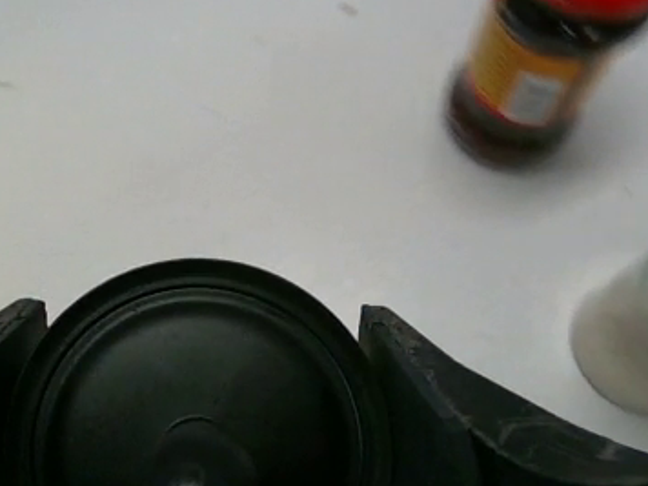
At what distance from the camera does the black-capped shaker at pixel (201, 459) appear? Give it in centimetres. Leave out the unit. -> 10.4
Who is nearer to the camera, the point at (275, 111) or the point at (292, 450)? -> point at (292, 450)
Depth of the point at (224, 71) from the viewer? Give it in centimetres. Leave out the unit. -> 40.3
